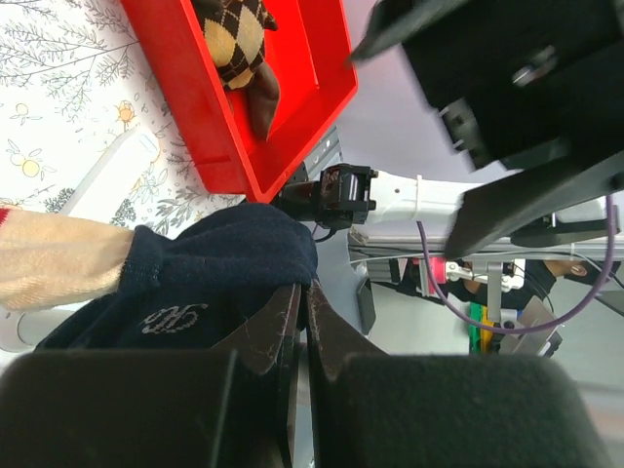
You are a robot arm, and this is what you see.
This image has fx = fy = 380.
In this image, the depth of the spot at pixel <466, 209> is roughly 17.7 cm.
The range from the camera to the spot at pixel <95, 37> is 32.2 cm.
The depth at the spot at pixel <241, 281> is 13.4 cm.
distance from the spot at pixel <280, 289> to the spot at pixel <95, 37> is roughly 31.9 cm
The spot at pixel <282, 146> sits 52.5 cm from the camera.
The camera sees the spot at pixel <203, 418> at a depth of 3.1 cm.
Relative to the spot at pixel <280, 289>, the spot at pixel <250, 115> is further back by 38.8 cm.
The direct distance between the spot at pixel <203, 418> and the spot at pixel <282, 146> works out to 51.4 cm.
